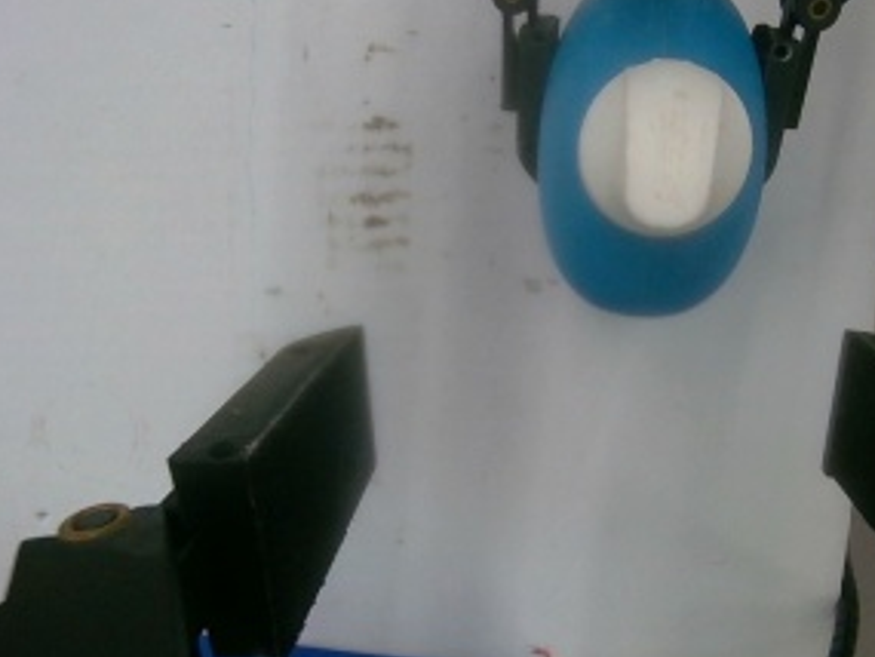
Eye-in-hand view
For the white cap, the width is 3.1 cm.
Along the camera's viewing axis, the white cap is 12.0 cm out.
